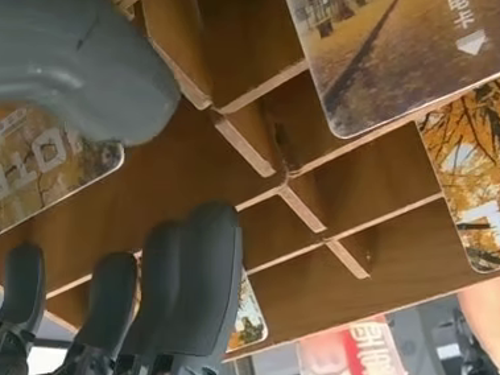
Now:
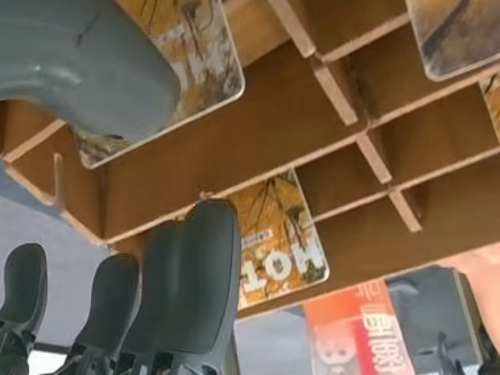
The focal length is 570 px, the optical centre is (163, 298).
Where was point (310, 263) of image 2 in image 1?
[247, 321]
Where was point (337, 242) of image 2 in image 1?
[282, 288]
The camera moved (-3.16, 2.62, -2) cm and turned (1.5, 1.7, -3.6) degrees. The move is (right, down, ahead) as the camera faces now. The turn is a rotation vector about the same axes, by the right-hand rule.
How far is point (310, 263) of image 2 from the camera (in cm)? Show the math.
In image 1: (247, 321)
Lens distortion: small
Without the rotation = (247, 321) rotated by (-1.5, -1.7, 3.6) degrees = (228, 341)
Disparity in x = 228 - 310 = -82 px
Pixels from centre = 228 - 163 = 65 px
Depth = (focal length * move right - pixels from centre * move ahead) / disparity = (570 * (-3.16) - 65 * (-2)) / (-82) = (-1801.2 - (-130)) / (-82) = -1671.2 / (-82) = 20.4 cm
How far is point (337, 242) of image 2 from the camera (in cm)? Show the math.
In image 1: (282, 288)
Lens distortion: small
Without the rotation = (282, 288) rotated by (-1.5, -1.7, 3.6) degrees = (264, 310)
Disparity in x = 264 - 337 = -73 px
Pixels from centre = 264 - 163 = 101 px
Depth = (focal length * move right - pixels from centre * move ahead) / disparity = (570 * (-3.16) - 101 * (-2)) / (-73) = (-1801.2 - (-202)) / (-73) = -1599.2 / (-73) = 21.9 cm
